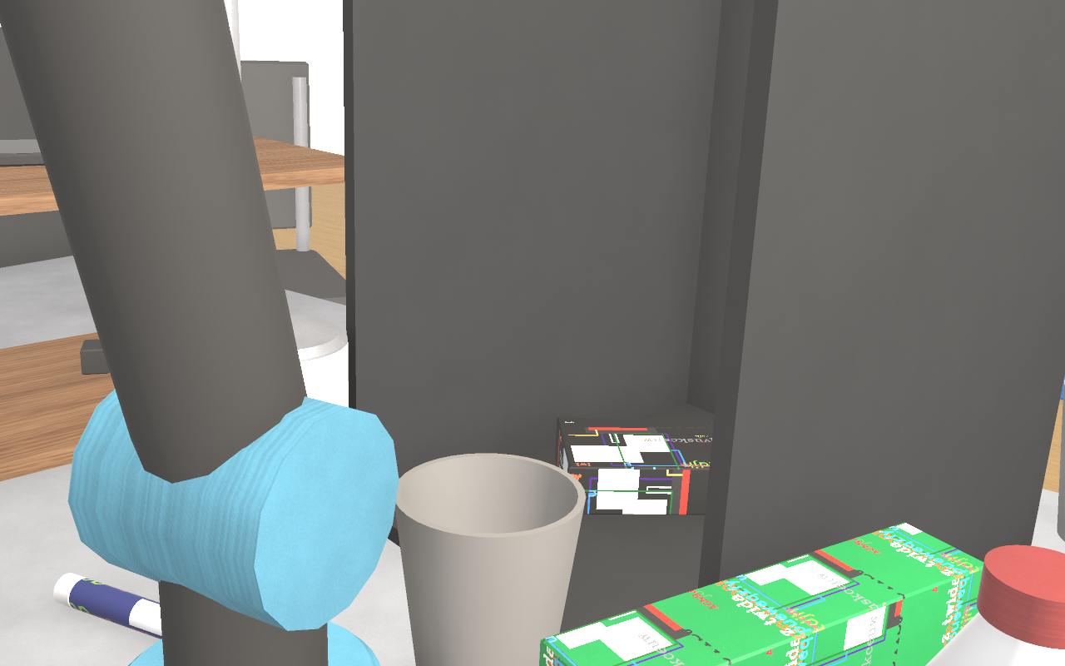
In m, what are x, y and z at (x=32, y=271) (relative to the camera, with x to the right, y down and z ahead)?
(-0.506, -0.062, 1.076)

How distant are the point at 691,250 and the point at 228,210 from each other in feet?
1.522

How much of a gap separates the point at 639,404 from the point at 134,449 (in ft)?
1.417

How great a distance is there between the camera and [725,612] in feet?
1.144

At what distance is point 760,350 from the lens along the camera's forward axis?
37.0 cm

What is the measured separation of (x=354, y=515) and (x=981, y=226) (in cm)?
28.8

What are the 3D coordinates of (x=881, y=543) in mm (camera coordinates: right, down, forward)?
(131, 79, 399)

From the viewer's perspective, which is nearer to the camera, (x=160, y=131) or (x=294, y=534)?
(x=160, y=131)

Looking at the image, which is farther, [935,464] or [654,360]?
[654,360]

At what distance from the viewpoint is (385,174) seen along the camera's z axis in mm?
548

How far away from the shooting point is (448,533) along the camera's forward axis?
15.09 inches

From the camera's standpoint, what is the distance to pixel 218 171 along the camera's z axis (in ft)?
0.969

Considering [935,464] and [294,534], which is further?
[935,464]

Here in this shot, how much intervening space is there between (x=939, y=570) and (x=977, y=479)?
5.94 inches

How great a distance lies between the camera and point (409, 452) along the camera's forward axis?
60.5 cm

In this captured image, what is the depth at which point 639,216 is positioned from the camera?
26.79 inches

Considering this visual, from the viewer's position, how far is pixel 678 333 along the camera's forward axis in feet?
2.413
